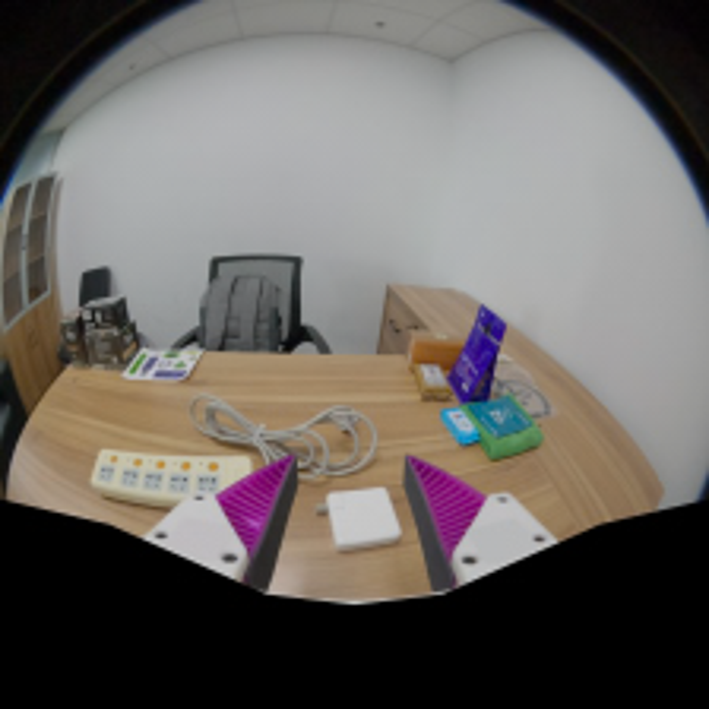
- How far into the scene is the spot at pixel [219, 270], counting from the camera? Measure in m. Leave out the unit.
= 1.053
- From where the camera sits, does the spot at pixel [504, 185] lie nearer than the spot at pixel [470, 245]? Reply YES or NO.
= YES
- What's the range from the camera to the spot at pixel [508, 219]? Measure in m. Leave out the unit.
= 1.054
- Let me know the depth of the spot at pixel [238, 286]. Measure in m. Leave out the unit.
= 0.980
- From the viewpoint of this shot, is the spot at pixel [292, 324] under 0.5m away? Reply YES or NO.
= NO
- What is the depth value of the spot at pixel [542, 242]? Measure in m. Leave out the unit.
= 0.868
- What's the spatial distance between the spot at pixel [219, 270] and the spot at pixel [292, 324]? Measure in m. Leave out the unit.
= 0.405
